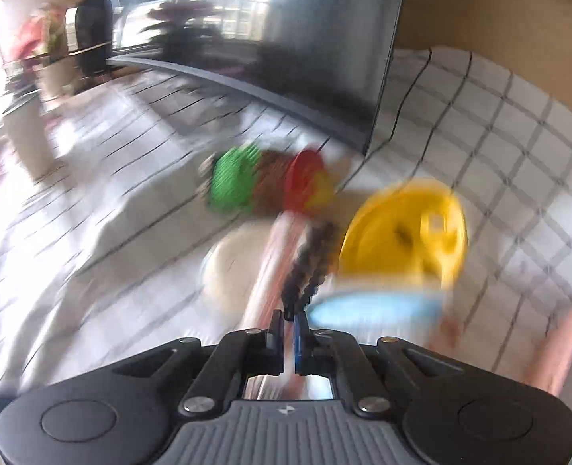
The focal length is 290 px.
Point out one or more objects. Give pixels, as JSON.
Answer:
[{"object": "dark cord", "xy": [309, 254]}]

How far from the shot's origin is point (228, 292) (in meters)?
0.195

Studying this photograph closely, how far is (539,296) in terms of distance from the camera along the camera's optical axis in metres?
0.218

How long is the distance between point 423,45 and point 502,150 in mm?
145

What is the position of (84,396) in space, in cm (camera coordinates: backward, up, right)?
(-4.6, -3.5, -4.4)

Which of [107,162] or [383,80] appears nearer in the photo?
[383,80]

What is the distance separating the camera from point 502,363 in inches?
7.27

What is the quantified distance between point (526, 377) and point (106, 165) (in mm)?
488

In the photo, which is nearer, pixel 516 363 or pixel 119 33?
pixel 516 363

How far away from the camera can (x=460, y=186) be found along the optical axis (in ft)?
0.809

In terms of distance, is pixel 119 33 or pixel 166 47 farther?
pixel 119 33

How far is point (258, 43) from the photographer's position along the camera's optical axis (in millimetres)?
261

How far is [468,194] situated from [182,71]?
410 millimetres

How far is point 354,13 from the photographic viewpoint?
0.585 feet

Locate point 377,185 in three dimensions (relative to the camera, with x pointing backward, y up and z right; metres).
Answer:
(-0.291, 0.048, 0.093)

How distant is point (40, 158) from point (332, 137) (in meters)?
0.441

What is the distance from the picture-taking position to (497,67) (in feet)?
0.685

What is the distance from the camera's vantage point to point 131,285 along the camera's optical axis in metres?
0.235
